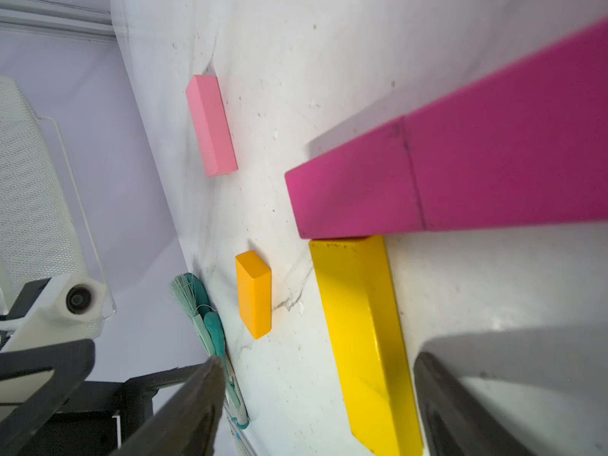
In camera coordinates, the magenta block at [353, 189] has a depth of 84 mm.
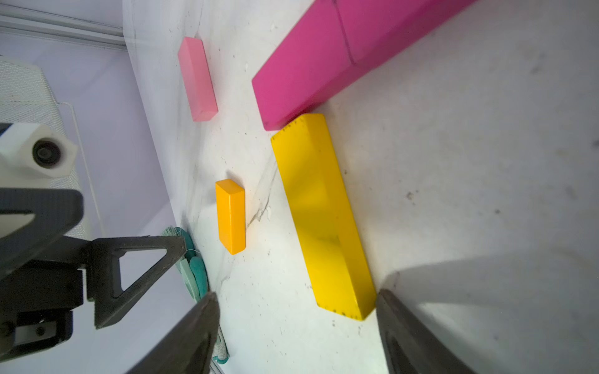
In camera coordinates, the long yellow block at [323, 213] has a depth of 100 mm.
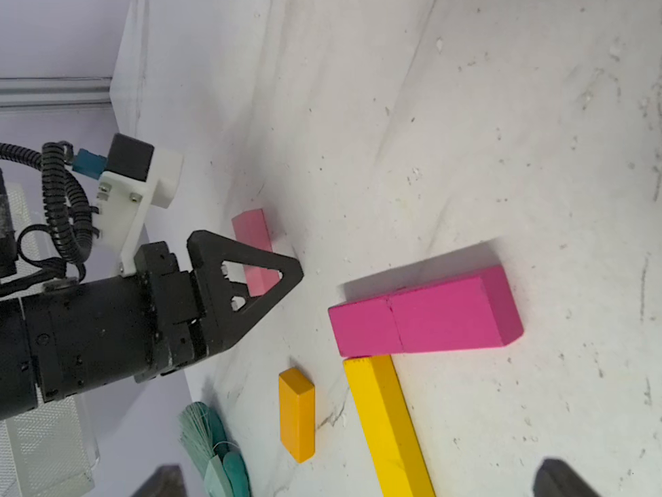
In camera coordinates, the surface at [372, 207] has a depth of 252 mm.
